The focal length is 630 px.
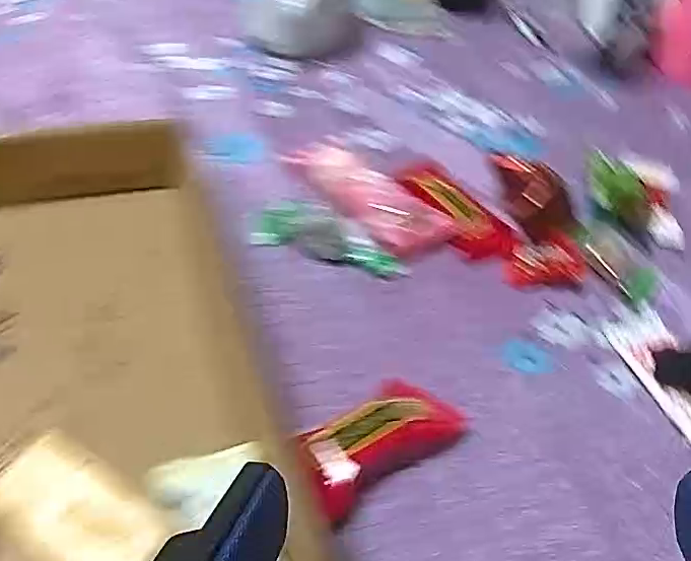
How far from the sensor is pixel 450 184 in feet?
1.088

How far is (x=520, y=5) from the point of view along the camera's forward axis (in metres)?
0.640

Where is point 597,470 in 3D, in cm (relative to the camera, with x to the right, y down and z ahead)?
(10.0, 7.8, 22.9)

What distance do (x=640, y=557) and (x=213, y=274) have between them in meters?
0.197

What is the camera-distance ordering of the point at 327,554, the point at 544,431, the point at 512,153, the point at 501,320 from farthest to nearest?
the point at 512,153, the point at 501,320, the point at 544,431, the point at 327,554

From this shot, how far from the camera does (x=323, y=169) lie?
1.088 ft

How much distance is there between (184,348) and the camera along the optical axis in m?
0.245

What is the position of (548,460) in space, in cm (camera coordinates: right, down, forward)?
(7.9, 7.2, 23.1)

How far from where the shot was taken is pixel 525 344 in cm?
27.6

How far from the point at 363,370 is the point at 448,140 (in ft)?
0.637

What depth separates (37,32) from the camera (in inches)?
16.93

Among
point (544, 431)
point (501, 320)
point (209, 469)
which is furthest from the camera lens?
point (501, 320)

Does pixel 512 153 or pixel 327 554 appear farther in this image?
pixel 512 153

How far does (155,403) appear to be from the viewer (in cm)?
22.3

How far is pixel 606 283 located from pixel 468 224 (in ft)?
0.270

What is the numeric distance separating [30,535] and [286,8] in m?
0.357

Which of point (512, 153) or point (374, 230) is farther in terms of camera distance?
point (512, 153)

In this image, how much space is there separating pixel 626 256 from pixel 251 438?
9.08 inches

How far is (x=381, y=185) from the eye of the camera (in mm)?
315

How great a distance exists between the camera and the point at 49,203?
294 millimetres

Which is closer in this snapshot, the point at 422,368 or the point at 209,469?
the point at 209,469

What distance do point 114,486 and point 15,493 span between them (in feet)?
0.117

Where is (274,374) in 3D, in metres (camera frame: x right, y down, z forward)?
(-0.029, 0.037, 0.245)
